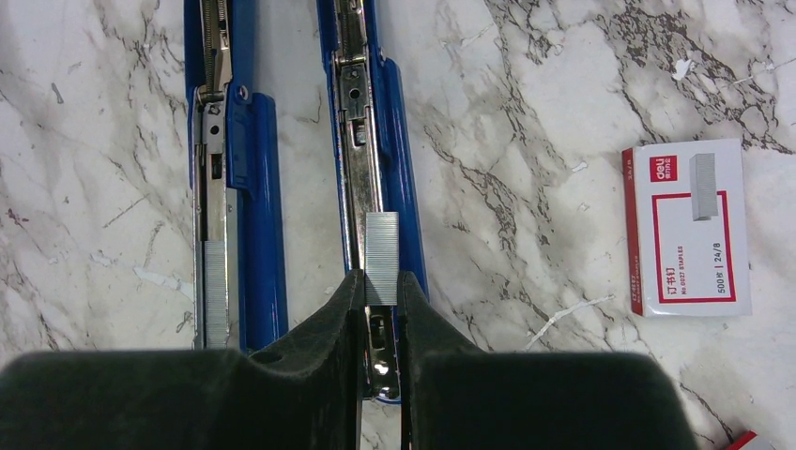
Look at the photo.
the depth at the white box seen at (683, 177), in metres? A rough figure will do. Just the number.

0.16

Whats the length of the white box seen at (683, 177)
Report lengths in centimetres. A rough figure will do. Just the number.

7

